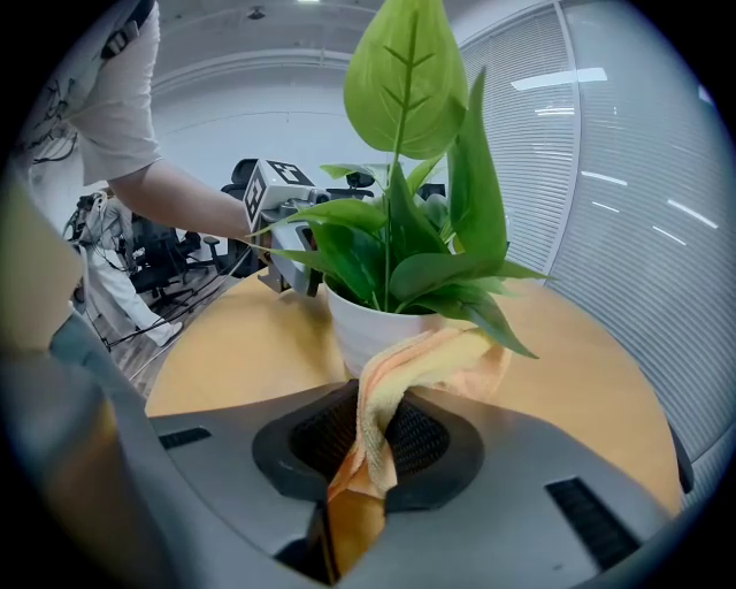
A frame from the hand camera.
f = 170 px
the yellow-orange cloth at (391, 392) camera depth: 0.09m
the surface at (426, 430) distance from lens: 0.06m
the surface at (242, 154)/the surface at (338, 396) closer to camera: the surface at (338, 396)
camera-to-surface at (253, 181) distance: 0.16m
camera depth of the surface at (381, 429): 0.09m
